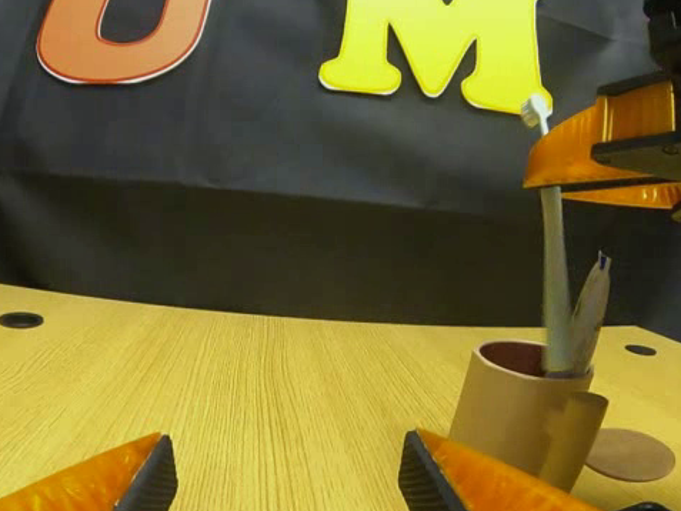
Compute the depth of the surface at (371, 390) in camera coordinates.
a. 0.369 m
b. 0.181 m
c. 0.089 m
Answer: a.
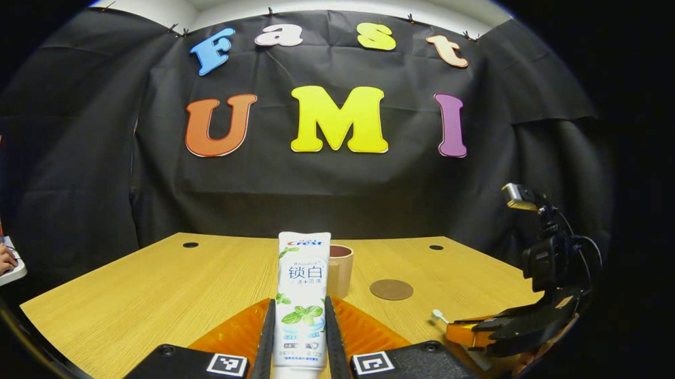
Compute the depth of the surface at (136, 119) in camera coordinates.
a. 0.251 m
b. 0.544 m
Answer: b.
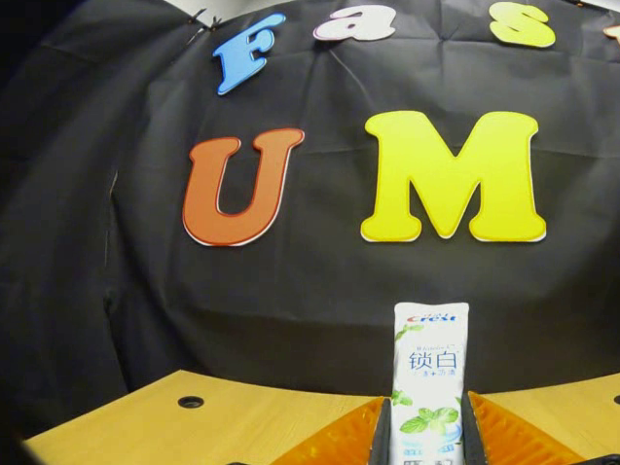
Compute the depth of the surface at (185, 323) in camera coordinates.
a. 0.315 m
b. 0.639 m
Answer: b.
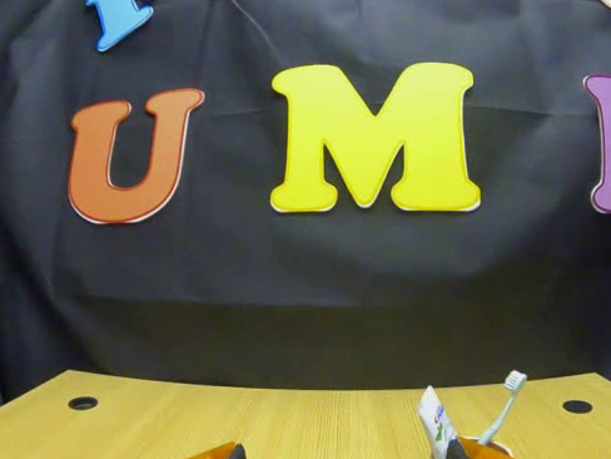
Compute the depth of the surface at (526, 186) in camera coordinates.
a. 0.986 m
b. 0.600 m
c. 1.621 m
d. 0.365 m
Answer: d.
